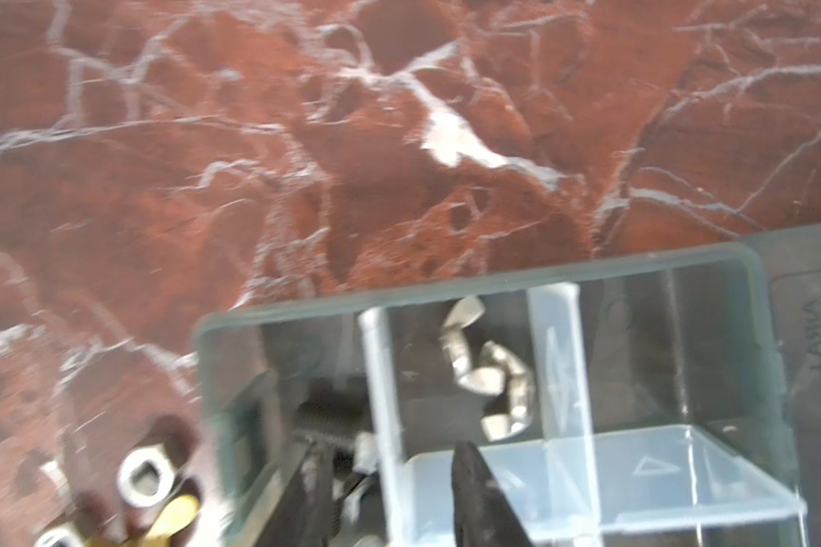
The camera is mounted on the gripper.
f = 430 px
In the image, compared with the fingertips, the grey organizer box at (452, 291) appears higher.
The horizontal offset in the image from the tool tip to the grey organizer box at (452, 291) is 1 in to the right.
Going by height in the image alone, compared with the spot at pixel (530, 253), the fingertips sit lower.
